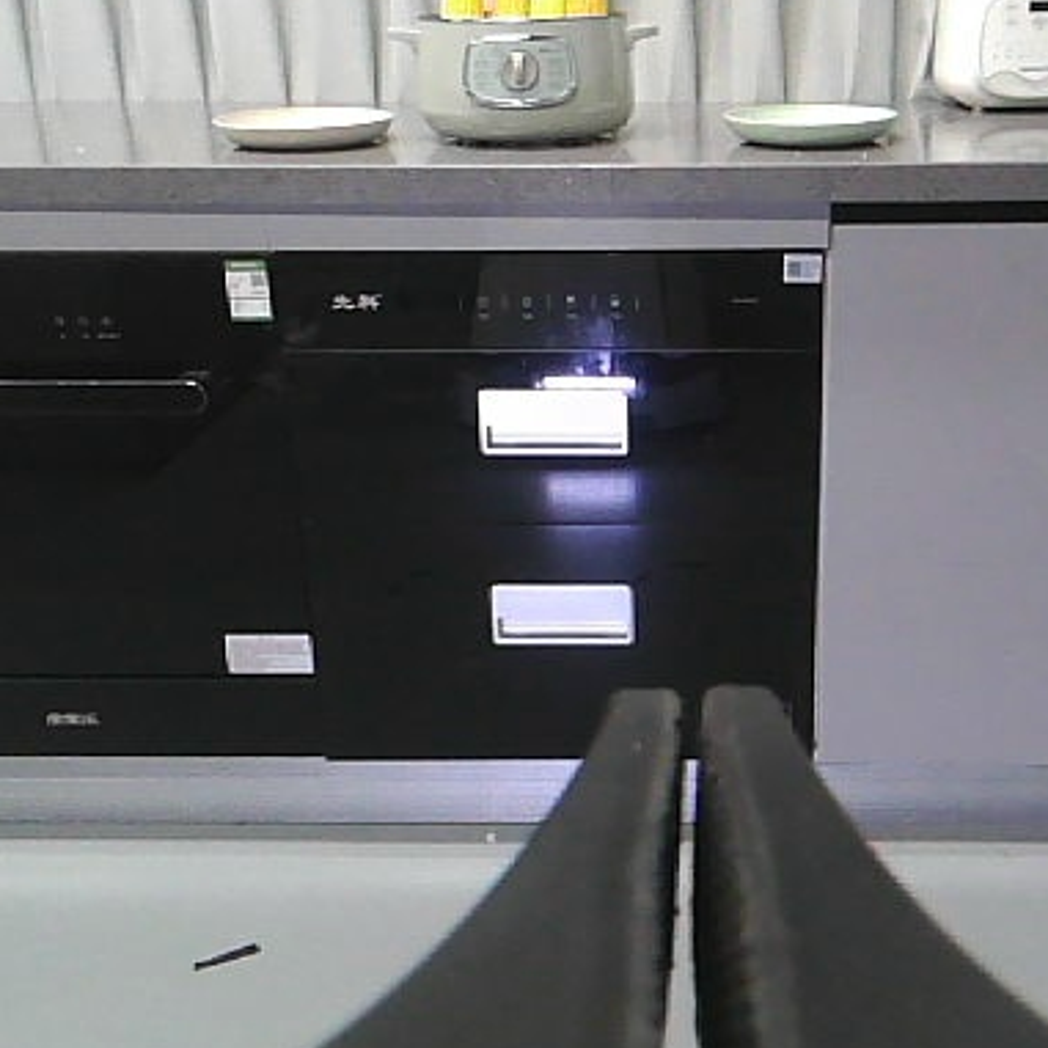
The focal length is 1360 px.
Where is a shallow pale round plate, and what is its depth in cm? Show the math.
Pixel: (303, 125)
Opposite edges: (224, 132), (389, 125)
Apparent size = sqrt((389 - 224)^2 + (132 - 125)^2) = 165 px
Actual size: about 17.4 cm
Depth = focal length * actual size / apparent size = 1360 * 17.4 / 165 = 143.4 cm
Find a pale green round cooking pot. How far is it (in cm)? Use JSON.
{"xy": [524, 86], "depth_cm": 145.4}
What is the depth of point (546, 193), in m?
1.40
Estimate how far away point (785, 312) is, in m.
1.44
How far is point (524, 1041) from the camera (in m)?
0.07
